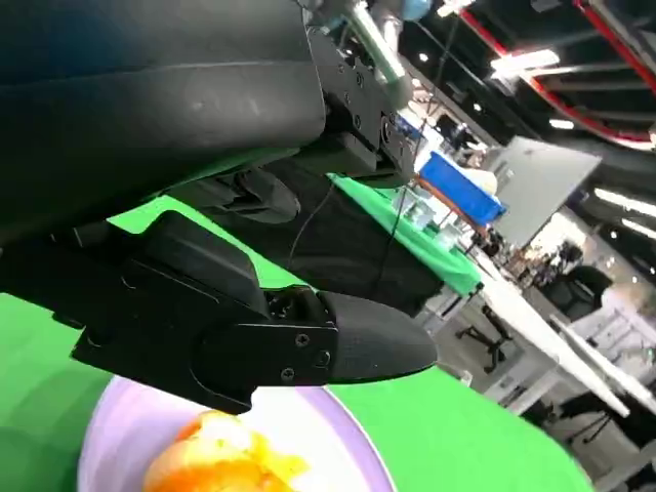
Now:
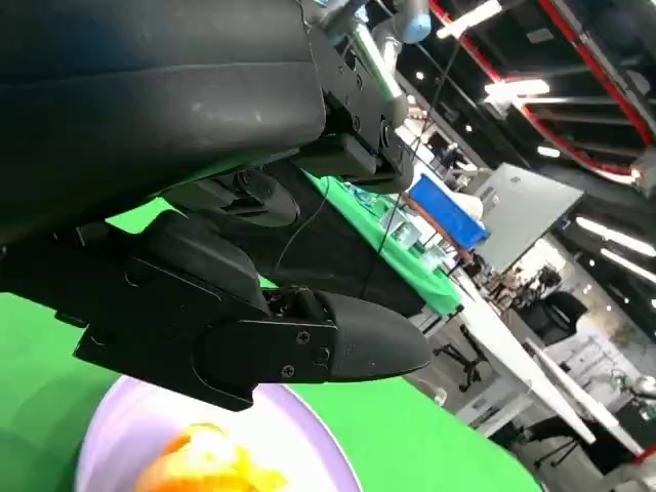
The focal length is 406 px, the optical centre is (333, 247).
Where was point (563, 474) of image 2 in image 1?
[596, 449]
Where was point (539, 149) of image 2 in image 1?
[552, 122]
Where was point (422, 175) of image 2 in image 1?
[432, 154]
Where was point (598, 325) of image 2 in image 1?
[623, 298]
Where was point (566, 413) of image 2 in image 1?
[598, 388]
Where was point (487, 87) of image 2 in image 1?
[493, 63]
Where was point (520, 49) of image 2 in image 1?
[525, 20]
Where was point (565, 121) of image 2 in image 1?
[577, 91]
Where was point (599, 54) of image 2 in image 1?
[609, 17]
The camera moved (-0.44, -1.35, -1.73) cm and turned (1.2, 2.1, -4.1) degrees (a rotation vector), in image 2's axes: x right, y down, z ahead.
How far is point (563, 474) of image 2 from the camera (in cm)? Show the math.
Match in image 1: (596, 449)
Lens distortion: small
With the camera's turn undone = (596, 449) rotated by (-1.2, -2.1, 4.1) degrees = (563, 473)
Shift in y = 473 - 474 = -1 px, too small to triangulate
Depth ≈ 321.1 cm
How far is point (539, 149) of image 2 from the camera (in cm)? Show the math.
Match in image 1: (552, 122)
Lens distortion: small
With the camera's turn undone = (552, 122) rotated by (-1.2, -2.1, 4.1) degrees = (540, 149)
Shift in x = 540 - 539 = 1 px, too small to triangulate
Depth ≈ 610.3 cm
